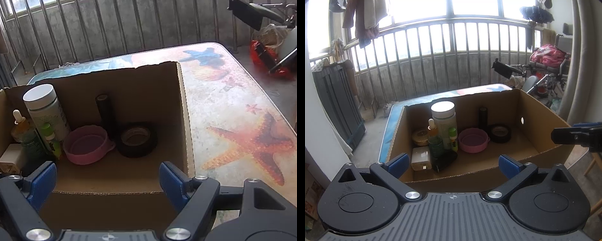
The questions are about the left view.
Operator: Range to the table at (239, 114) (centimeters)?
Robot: 41.4 cm.
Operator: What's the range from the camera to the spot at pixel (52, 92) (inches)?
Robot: 14.7 in.
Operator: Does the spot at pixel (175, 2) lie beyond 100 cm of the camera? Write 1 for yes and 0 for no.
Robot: 1
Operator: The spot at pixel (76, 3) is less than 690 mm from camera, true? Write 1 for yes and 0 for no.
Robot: 0
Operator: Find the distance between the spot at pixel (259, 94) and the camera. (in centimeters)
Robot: 45.7 cm.
